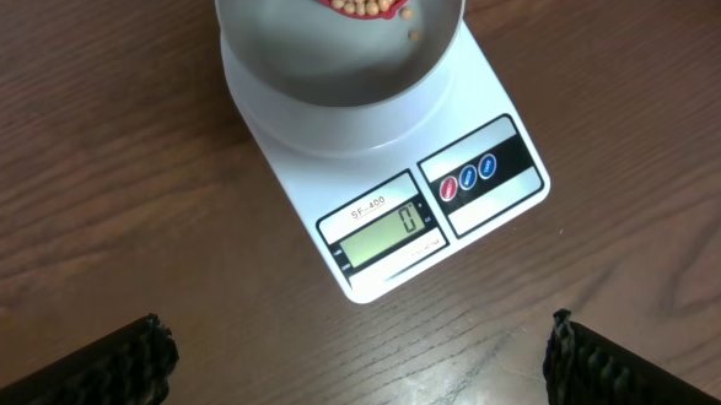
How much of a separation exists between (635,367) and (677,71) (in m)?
0.30

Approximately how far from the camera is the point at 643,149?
10.93 inches

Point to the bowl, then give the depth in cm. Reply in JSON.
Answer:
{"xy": [333, 81], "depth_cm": 22.8}

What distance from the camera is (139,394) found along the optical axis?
0.284 feet

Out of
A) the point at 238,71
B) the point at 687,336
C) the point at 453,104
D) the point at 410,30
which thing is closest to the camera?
the point at 238,71

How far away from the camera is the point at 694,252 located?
10.84 inches

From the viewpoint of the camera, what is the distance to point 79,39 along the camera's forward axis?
269 mm

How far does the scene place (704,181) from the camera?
0.912 feet

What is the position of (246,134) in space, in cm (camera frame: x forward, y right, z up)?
(26.9, -7.7, 4.6)

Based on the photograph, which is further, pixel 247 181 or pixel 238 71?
pixel 247 181

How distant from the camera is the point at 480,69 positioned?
253 mm

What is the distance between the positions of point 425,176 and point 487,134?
0.05m

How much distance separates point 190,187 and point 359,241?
119mm

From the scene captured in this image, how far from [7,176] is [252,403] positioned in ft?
0.73

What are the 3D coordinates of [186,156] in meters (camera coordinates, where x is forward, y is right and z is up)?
(0.267, -0.117, 0.031)

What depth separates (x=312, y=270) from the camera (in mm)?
267

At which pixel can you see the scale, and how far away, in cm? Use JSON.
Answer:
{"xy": [450, 215], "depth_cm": 25.4}

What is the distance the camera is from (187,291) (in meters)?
0.26
